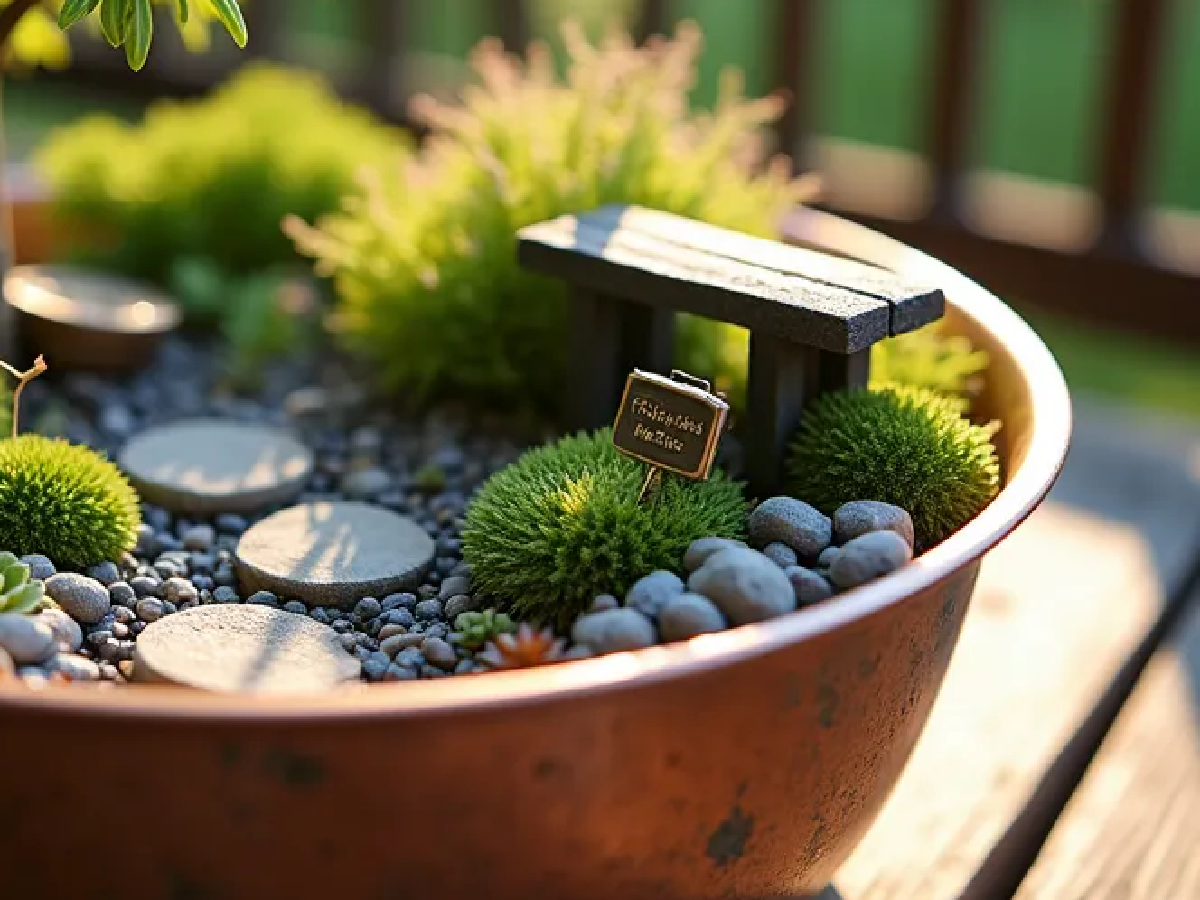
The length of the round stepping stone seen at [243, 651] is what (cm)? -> Approximately 4.9 centimetres
